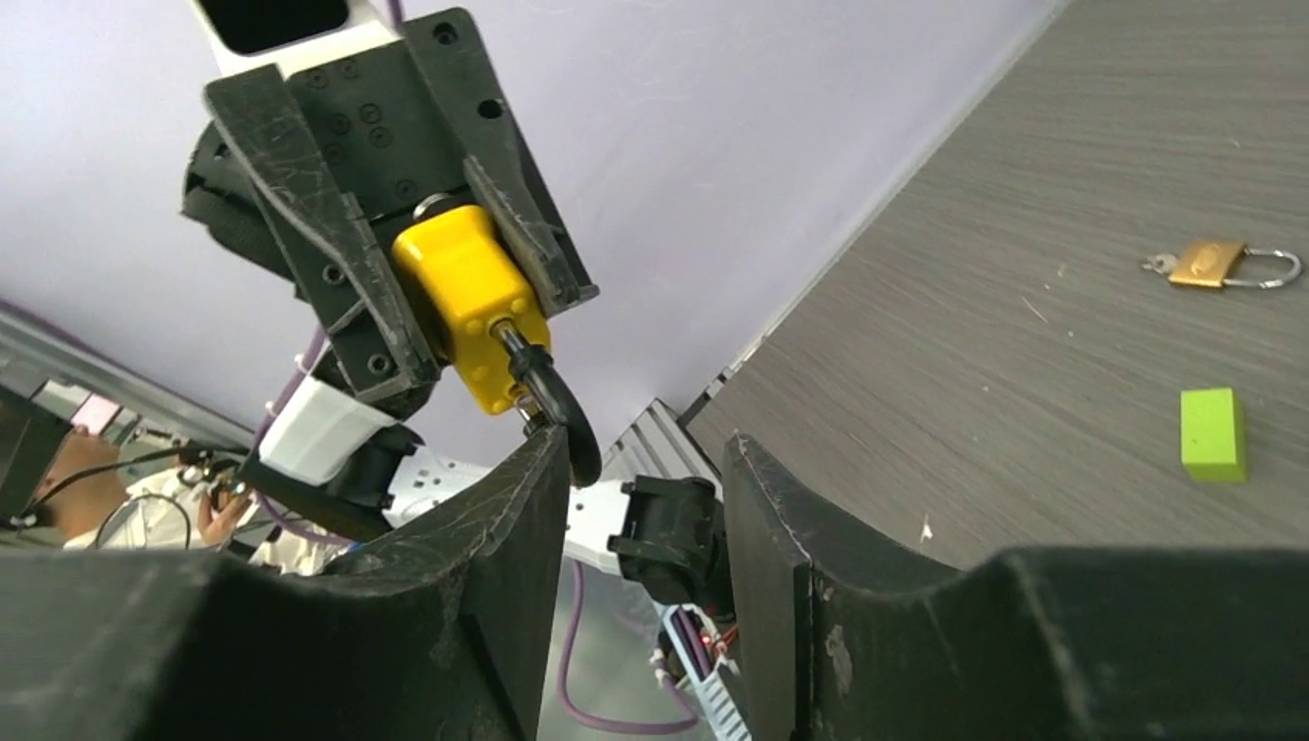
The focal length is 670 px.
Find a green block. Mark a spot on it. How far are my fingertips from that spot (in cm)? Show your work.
Where the fingertips would meet: pixel (644, 448), depth: about 14.9 cm
Green block: pixel (1210, 408), depth: about 39.2 cm
Ahead = object depth - fingertip depth = 39.2 - 14.9 = 24.3 cm
Right of the fingertips: about 33.2 cm
Down from the fingertips: about 0.4 cm
Total distance = sqrt(ahead^2 + right^2 + down^2) = sqrt(24.3^2 + 33.2^2 + 0.4^2) = 41.1 cm
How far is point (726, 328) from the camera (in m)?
0.84
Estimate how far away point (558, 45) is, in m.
0.64
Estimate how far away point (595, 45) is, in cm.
65.5
